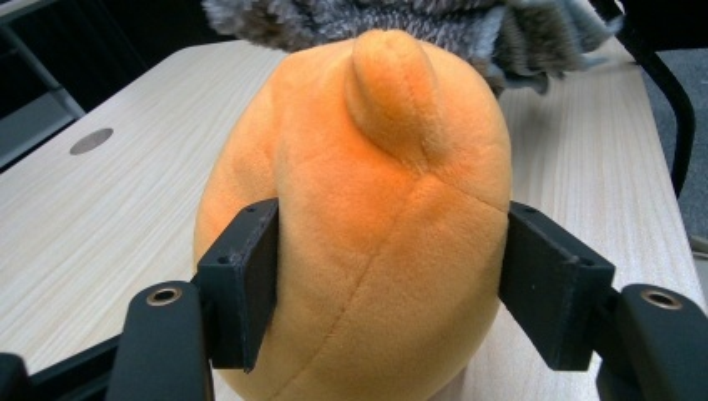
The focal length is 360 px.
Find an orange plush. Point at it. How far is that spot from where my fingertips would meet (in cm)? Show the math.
Where the fingertips would meet: at (384, 224), depth ≈ 11.4 cm
Orange plush: at (369, 137), depth ≈ 7.8 cm
Forward = object depth - fingertip depth = 7.8 - 11.4 = -3.6 cm
Right of the fingertips ≈ -0.6 cm
Down from the fingertips ≈ -2.1 cm
Straight-line distance = sqrt(forward^2 + right^2 + down^2) = sqrt((-3.6)^2 + (-0.6)^2 + (-2.1)^2) = 4.2 cm
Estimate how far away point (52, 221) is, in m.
0.307
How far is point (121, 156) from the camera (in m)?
0.363
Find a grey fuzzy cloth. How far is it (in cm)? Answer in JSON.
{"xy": [525, 39], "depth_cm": 17.5}
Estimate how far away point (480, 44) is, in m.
0.148
